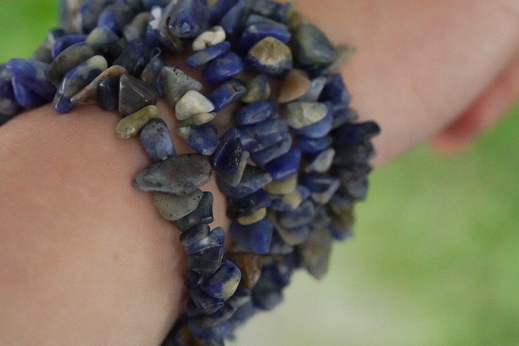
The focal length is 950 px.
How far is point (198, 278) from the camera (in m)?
0.172
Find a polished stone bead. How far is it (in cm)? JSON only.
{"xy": [175, 174], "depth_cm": 16.6}
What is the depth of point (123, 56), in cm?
17.6
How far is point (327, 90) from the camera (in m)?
0.191
